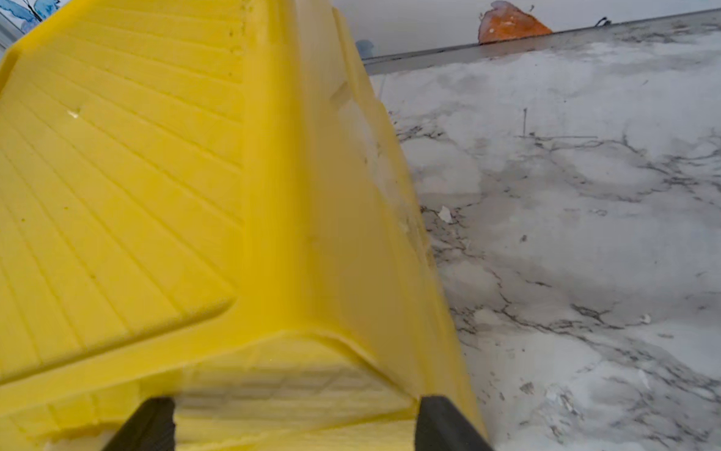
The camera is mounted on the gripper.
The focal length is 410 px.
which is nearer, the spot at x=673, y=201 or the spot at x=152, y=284 The spot at x=152, y=284
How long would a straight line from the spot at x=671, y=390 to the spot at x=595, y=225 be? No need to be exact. 3 inches
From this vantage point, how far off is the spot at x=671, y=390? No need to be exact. 10 inches
